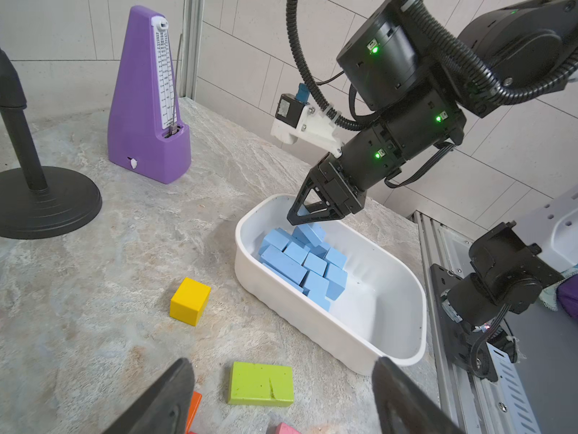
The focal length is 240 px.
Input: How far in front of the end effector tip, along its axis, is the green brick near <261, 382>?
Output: 7.5 centimeters
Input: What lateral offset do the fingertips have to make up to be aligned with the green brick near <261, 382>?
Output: 2.1 centimeters to the left
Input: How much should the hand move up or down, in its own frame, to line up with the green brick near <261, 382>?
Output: 13.1 centimeters down
